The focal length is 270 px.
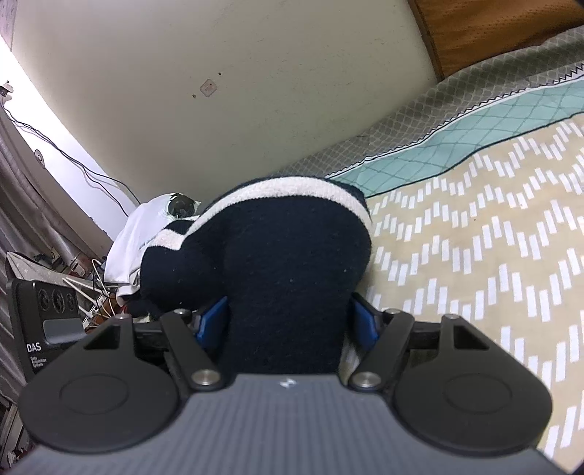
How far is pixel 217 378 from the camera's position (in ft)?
0.189

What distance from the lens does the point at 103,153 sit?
1.849 feet

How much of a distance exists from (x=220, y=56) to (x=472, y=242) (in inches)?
15.10

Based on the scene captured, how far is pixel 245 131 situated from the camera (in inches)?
15.17

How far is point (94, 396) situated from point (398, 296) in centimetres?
15.0

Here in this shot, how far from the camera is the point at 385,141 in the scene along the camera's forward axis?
315 millimetres

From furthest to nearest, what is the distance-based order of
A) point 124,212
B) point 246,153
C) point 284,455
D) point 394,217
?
point 124,212, point 246,153, point 394,217, point 284,455

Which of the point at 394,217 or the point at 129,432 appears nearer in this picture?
the point at 129,432

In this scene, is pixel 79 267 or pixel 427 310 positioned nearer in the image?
pixel 427 310

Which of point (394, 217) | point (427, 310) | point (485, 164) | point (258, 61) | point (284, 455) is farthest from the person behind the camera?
point (258, 61)

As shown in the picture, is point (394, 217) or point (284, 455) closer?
point (284, 455)

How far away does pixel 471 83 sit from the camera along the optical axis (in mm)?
208

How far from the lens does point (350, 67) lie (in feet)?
0.924

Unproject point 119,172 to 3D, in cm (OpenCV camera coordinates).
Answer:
(-42.3, -16.1, 58.4)

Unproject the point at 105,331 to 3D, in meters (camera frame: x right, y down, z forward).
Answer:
(-0.059, 0.031, 0.071)

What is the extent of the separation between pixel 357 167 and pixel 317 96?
10.8 centimetres

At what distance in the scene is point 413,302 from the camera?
0.136 metres

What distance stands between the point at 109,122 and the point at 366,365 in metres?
0.653

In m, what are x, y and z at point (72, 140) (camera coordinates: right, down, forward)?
(-0.626, -0.280, 0.581)

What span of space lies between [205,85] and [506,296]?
0.436m

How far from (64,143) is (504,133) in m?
0.946

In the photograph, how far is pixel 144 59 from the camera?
355mm

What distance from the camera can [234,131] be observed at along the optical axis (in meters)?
0.392
